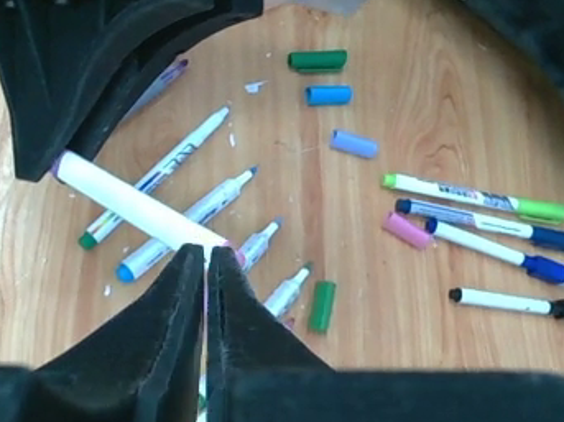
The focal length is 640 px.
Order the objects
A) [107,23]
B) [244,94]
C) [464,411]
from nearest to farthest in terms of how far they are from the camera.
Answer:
[464,411] → [107,23] → [244,94]

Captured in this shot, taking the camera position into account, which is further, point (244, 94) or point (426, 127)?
point (426, 127)

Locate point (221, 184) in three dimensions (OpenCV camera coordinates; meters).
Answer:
(-0.039, -0.017, 0.403)

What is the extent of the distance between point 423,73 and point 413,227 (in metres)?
0.12

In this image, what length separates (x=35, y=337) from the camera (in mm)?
352

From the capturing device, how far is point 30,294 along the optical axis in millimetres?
356

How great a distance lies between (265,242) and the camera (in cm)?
39.8

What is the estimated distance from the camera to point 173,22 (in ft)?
0.69

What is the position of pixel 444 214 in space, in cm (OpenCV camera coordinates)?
(10.9, 0.2, 44.2)

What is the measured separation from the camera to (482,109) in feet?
1.59

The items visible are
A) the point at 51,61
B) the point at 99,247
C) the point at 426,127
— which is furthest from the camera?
the point at 426,127

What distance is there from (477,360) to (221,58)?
0.26 metres

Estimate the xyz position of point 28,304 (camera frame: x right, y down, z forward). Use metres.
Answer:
(-0.143, 0.053, 0.355)

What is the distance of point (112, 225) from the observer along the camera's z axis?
37.3 centimetres

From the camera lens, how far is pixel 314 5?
181mm

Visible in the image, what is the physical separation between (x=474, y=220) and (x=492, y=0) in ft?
0.50

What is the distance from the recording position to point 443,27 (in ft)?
1.62

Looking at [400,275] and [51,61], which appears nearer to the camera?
[51,61]

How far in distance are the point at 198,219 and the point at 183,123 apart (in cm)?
6.7

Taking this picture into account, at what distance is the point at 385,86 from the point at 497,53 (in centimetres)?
10.6

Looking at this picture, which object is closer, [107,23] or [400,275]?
[107,23]

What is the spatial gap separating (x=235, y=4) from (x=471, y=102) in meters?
0.31

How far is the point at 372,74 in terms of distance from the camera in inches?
18.26
